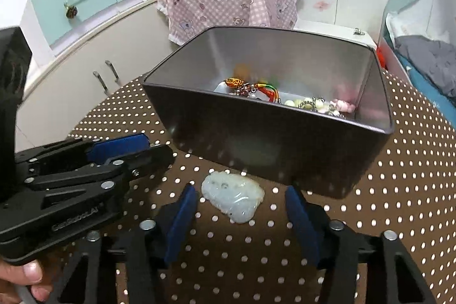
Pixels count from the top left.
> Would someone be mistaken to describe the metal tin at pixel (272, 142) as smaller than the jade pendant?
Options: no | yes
yes
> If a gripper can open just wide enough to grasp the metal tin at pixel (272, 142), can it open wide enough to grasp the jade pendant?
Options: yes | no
yes
